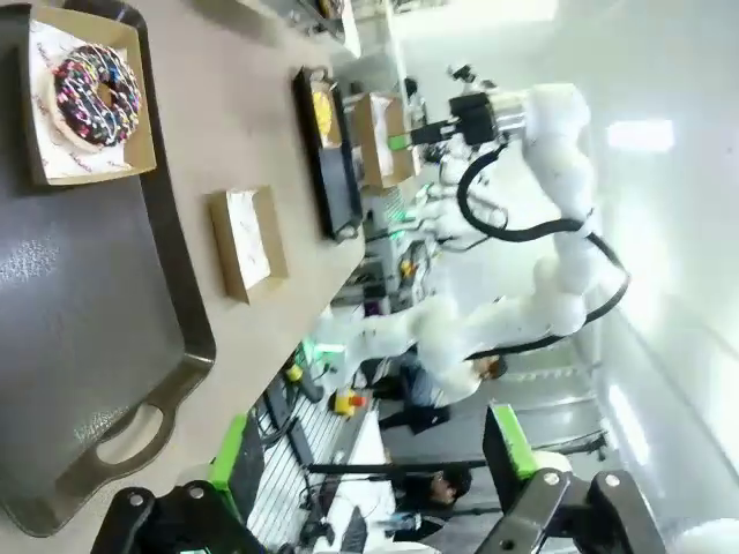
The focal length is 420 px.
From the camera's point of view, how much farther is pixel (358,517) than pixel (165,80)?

around 71.4 cm

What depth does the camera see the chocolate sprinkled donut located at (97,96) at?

around 25.4 cm

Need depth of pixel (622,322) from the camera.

around 341.3 cm

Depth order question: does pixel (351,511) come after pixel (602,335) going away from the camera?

no

